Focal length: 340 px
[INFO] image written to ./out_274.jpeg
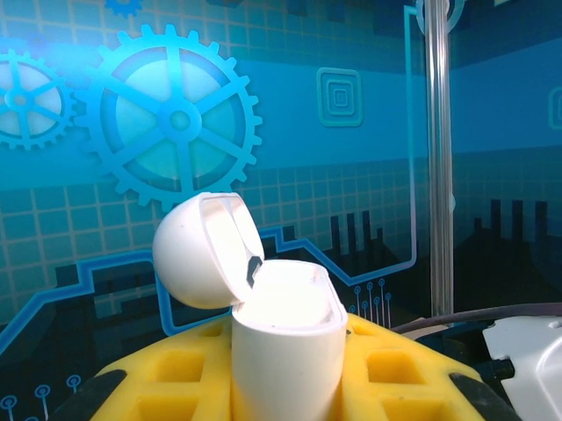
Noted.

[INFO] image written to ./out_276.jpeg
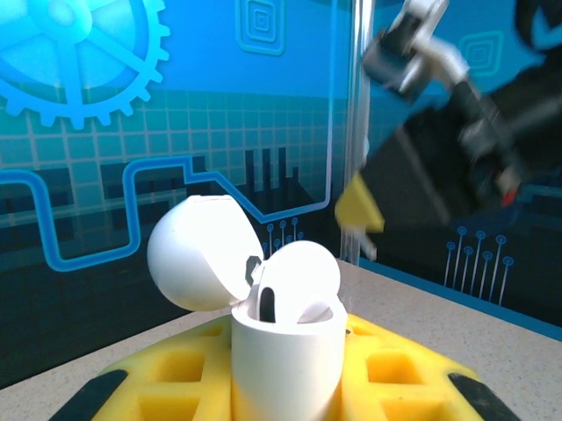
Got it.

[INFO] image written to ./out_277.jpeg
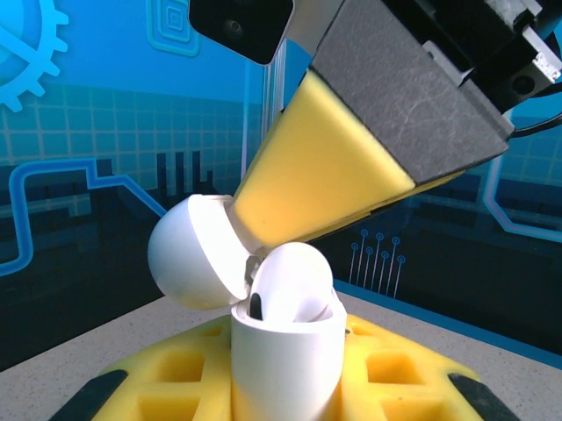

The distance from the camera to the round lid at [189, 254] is 3 inches.
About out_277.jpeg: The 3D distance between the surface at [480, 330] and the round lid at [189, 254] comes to 30 inches.
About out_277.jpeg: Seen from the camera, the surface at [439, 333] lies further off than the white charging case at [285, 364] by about 23 inches.
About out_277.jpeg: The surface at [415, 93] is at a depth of 3 inches.
